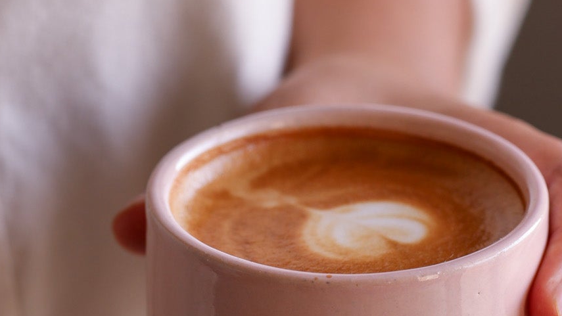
Query: am i right that pixel 470,272 is further from camera than pixel 247,46
Result: no
Query: From where this photo was taken, how far away is the cup rim? Say it as you would aloud.
Result: forty-one centimetres
Query: What depth does the camera see pixel 203,66 at? Say it as you would aloud.
Result: forty-five centimetres
Query: Camera distance of pixel 43,159? Say it as you would aloud.
Result: forty-three centimetres
Query: Distance between the cup rim seen at 350,119 and pixel 43,159 please
Say it as you would aloud.
Result: eight centimetres
Query: what is distance between pixel 247,46 and pixel 470,272
Say it as you would aloud.
Result: twelve centimetres
